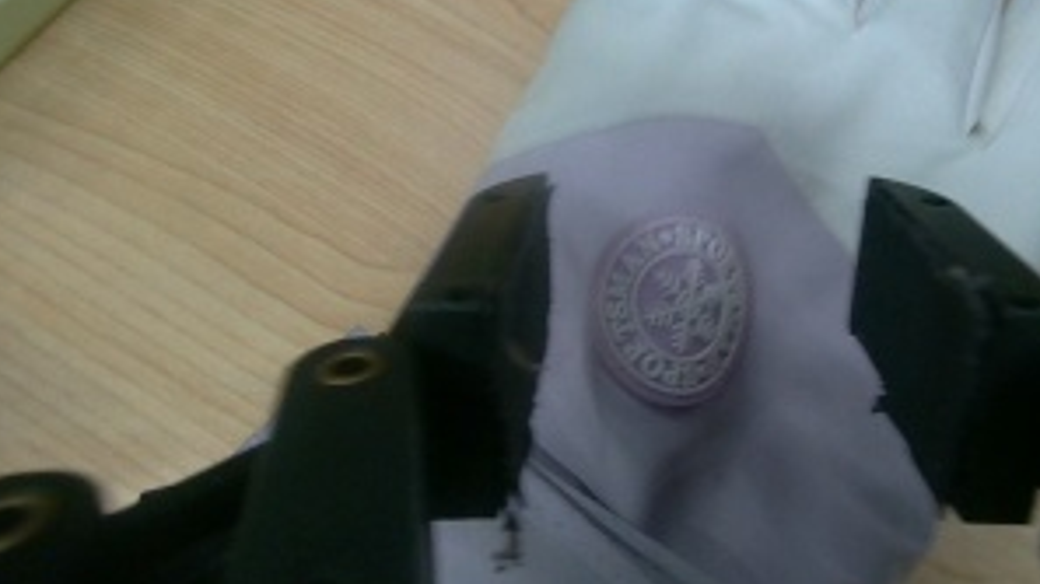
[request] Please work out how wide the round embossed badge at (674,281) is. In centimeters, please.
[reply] 1.9 cm
